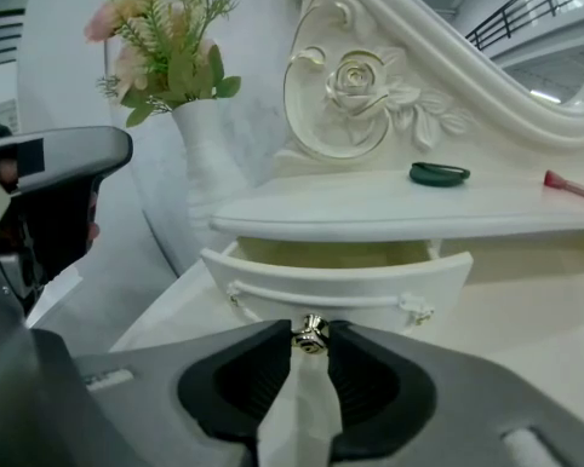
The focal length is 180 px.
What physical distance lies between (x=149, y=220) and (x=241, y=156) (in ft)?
1.368

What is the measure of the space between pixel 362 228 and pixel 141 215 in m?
0.619

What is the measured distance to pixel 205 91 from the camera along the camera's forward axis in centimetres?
15.7

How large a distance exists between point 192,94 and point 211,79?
0.026 metres

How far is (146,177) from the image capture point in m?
0.400

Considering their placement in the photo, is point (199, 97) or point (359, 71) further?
point (199, 97)

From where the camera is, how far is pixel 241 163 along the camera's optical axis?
0.940ft

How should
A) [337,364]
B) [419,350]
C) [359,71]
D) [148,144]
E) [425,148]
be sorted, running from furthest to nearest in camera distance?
[148,144]
[425,148]
[359,71]
[337,364]
[419,350]

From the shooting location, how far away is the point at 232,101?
0.775ft

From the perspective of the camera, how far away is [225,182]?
0.200 m

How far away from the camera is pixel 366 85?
0.132m

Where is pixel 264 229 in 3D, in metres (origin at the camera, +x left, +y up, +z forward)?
(0.017, 0.003, 0.116)

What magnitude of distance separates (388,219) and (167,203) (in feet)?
1.618

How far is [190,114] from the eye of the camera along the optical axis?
16.5cm

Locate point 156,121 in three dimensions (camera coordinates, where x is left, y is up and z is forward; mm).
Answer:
(288, 229, 303)

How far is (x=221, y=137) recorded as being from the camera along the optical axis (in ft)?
0.646

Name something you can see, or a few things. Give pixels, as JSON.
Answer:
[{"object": "small drawer", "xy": [339, 278]}]

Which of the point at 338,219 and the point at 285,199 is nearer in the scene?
the point at 338,219
